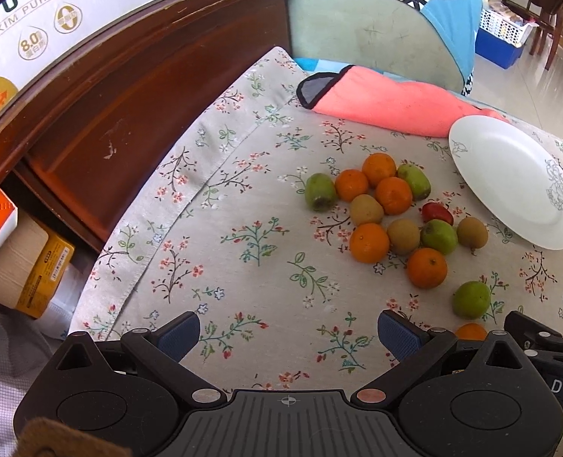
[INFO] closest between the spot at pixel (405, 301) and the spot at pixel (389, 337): spot at pixel (389, 337)
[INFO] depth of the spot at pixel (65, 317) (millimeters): 318
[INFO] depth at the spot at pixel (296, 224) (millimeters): 244
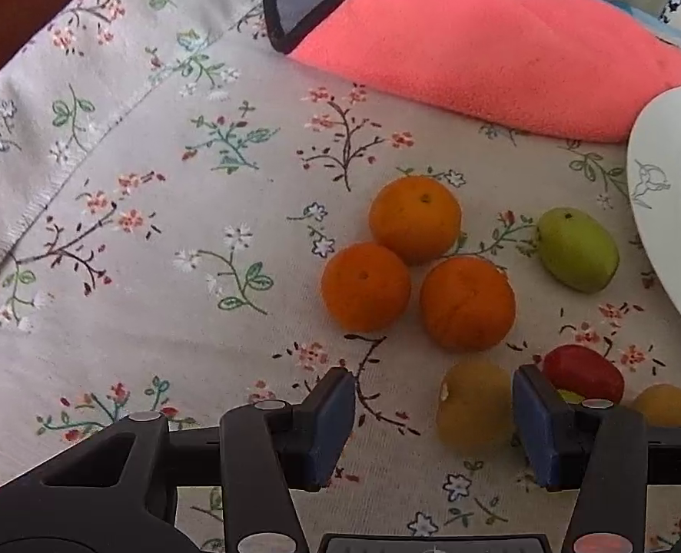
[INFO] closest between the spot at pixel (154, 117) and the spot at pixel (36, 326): spot at pixel (36, 326)
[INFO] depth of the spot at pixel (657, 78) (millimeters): 264
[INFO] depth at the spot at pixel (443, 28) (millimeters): 251
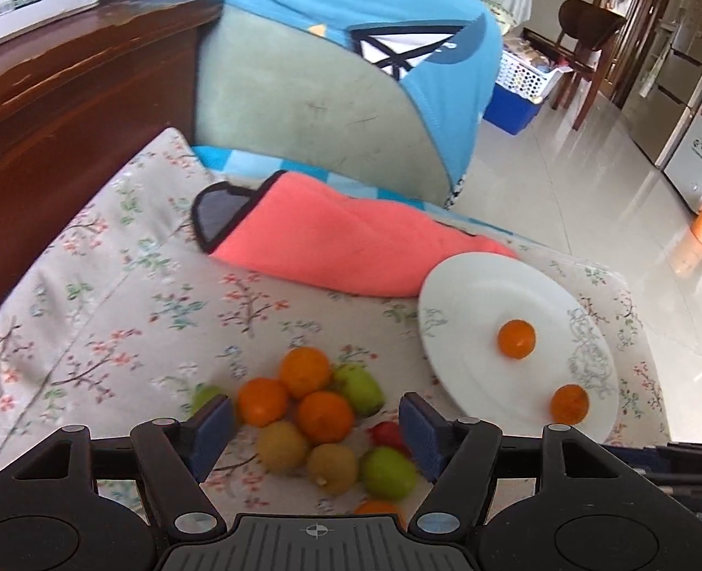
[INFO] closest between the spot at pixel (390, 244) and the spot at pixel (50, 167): spot at pixel (50, 167)
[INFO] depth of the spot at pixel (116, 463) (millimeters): 79
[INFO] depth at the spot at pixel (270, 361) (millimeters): 267
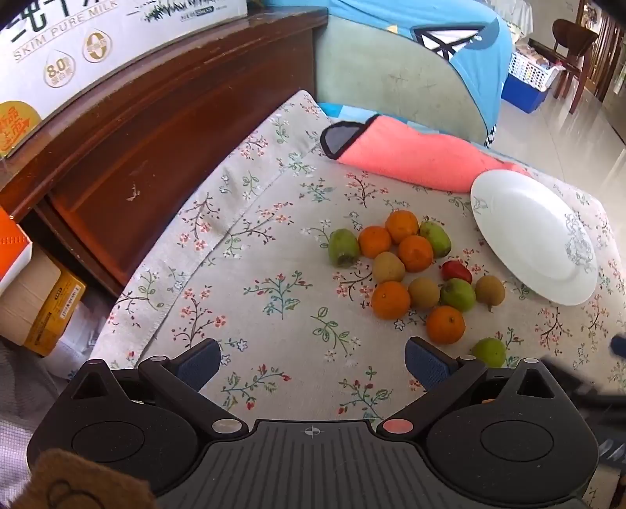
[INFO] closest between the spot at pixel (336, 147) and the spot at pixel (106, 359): spot at pixel (106, 359)
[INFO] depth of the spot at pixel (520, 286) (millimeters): 245
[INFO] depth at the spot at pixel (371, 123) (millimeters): 335
